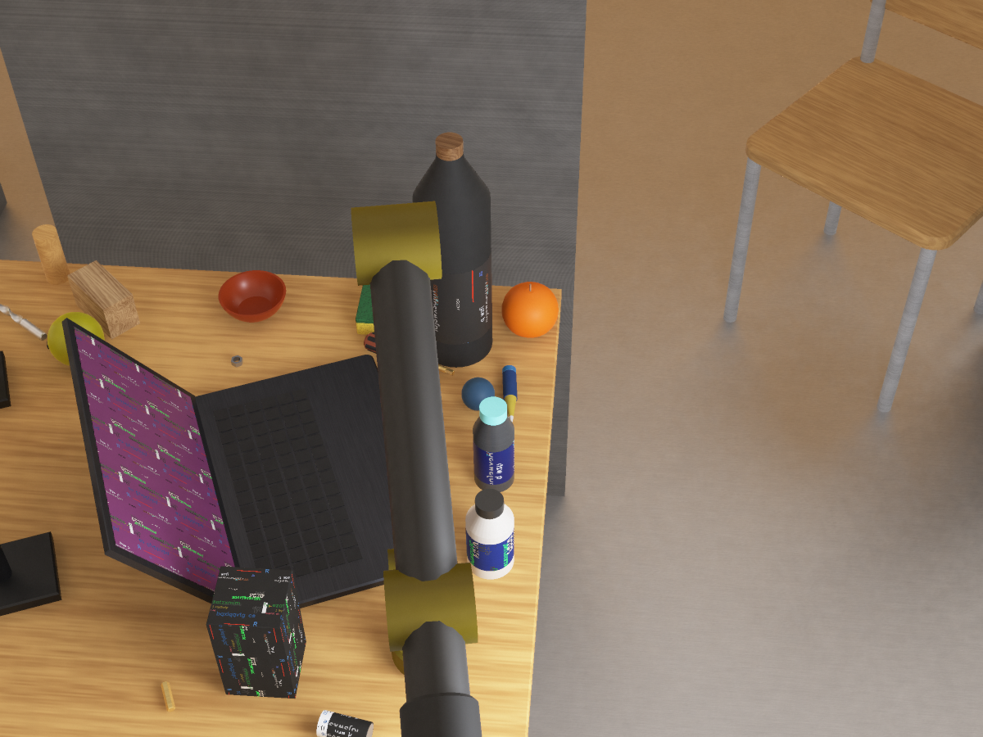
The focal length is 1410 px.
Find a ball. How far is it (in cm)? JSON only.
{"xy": [476, 392], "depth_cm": 164.3}
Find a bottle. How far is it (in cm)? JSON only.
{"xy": [490, 535], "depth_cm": 145.1}
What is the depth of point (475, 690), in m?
1.412
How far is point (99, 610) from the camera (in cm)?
148.2
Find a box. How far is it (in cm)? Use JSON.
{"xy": [257, 631], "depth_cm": 132.2}
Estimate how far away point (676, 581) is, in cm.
253.5
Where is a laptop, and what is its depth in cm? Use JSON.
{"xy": [237, 472], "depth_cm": 159.3}
